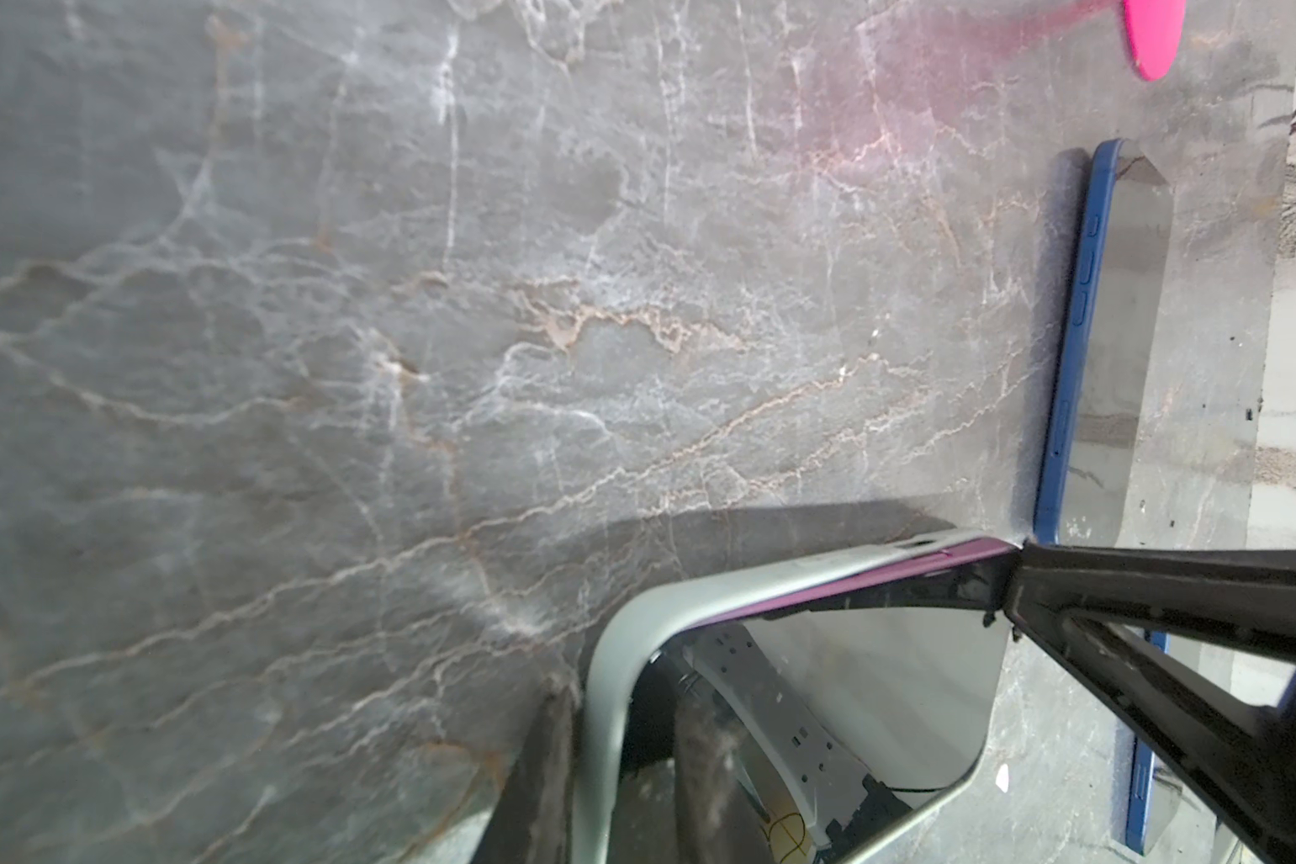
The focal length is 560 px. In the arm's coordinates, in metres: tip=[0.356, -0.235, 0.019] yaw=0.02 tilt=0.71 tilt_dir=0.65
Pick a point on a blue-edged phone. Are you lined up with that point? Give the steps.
Blue-edged phone: pixel (1120, 263)
Going straight down, the gripper lands at: (621, 724)
Gap right in the image ≈ 0.227 m
Gap up in the image ≈ 0.090 m
Image right, in the arm's axes = (cos(yaw), sin(yaw)) = (cos(0.02), sin(0.02)) = (1.000, 0.020)
Image up, in the arm's axes = (-sin(yaw), cos(yaw)) = (-0.020, 1.000)
Move = gap right × image right + gap up × image up = 0.227 × (1.000, 0.020) + 0.090 × (-0.020, 1.000) = (0.225, 0.095) m
Goal = tip + move = (0.356, -0.235) + (0.225, 0.095) = (0.581, -0.140) m
Distance to move = √(0.225² + 0.095²) = 0.244 m
Lined up (within 0.02 m)? 0.244 ≥ 0.02, so no
